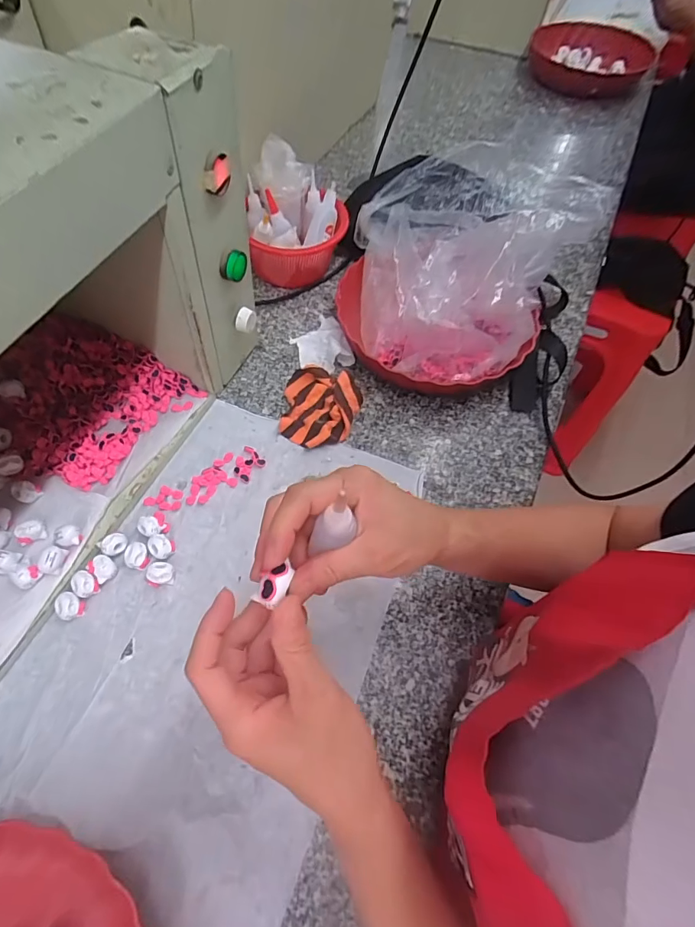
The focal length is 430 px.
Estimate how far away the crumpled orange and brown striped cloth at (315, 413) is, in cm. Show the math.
Endpoints: (285, 400), (363, 400)
Physical span: about 9.2 cm
Span in pixels = 363 - 285 = 78 px
Distance from the camera = focal length * physical span / span in pixels = 430 * 9.2 / 78 = 50.7 cm
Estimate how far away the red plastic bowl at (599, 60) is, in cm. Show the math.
Endpoints: (527, 56), (656, 56)
Physical span: about 26.4 cm
Span in pixels = 656 - 527 = 129 px
Distance from the camera = focal length * physical span / span in pixels = 430 * 26.4 / 129 = 88.0 cm
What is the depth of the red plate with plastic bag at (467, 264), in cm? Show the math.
Endpoints: (352, 225), (606, 225)
Physical span: about 32.0 cm
Span in pixels = 606 - 352 = 254 px
Distance from the camera = focal length * physical span / span in pixels = 430 * 32.0 / 254 = 54.2 cm
